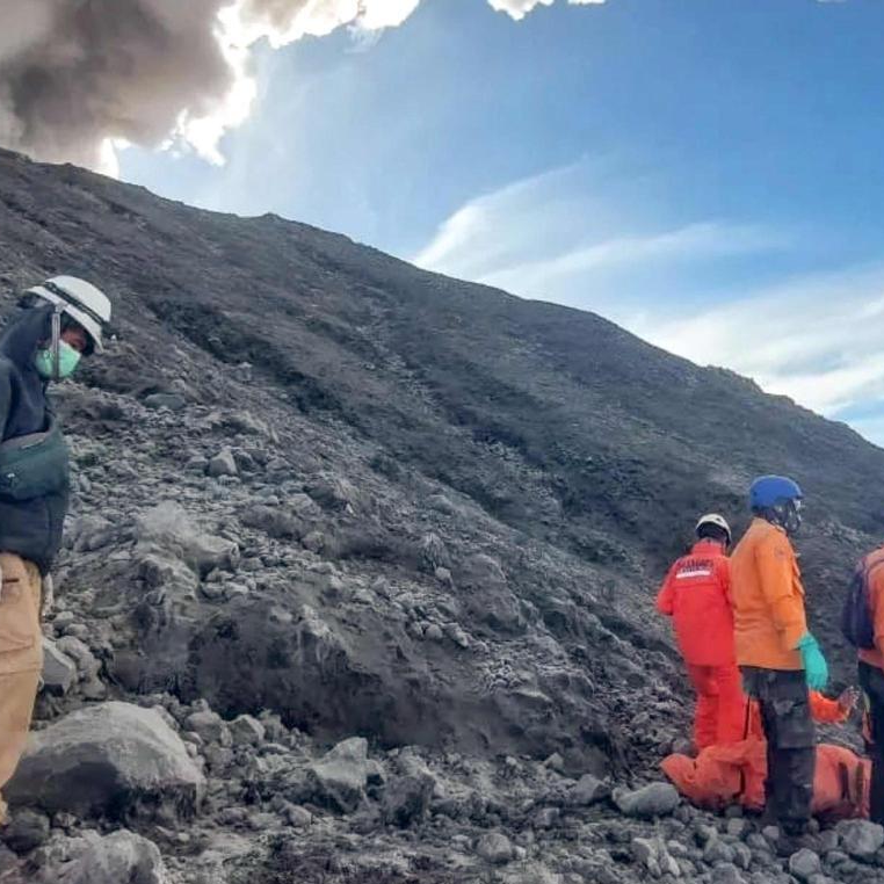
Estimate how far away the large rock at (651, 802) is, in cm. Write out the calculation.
Edge pixels: (617, 808), (678, 794)
Actual span ~ 35.8 cm
Apparent span = sqrt((678 - 617)**2 + (808 - 794)**2) = 63 px
Focal length ~ 910 px
Distance = focal length * actual span / apparent span = 910 * 35.8 / 63 = 517.1 cm
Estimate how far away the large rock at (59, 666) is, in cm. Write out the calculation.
Edge pixels: (54, 642), (53, 693)
Actual span ~ 25.0 cm
Apparent span = sqrt((54 - 53)**2 + (693 - 642)**2) = 51 px
Distance = focal length * actual span / apparent span = 910 * 25.0 / 51 = 446.1 cm
